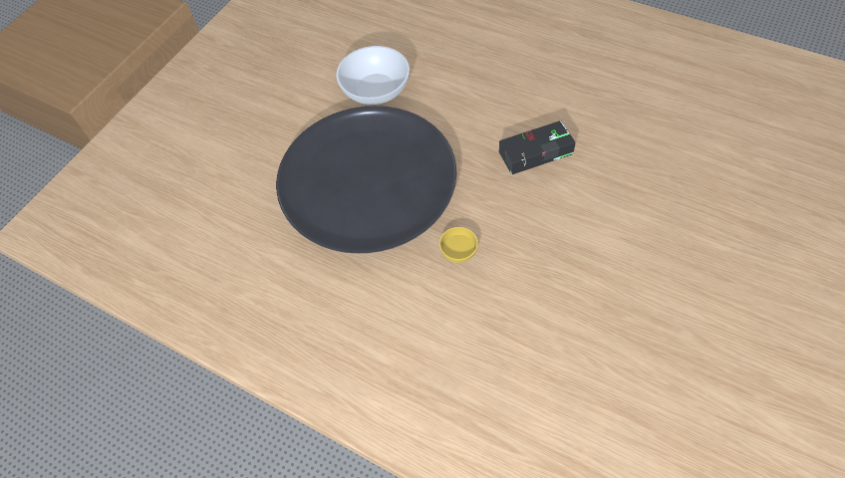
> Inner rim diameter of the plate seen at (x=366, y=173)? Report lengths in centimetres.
25.2
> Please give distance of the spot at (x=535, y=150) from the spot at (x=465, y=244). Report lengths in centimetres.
17.2
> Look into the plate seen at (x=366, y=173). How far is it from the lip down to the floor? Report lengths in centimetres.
2.2
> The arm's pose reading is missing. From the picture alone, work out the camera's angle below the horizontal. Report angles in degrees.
58
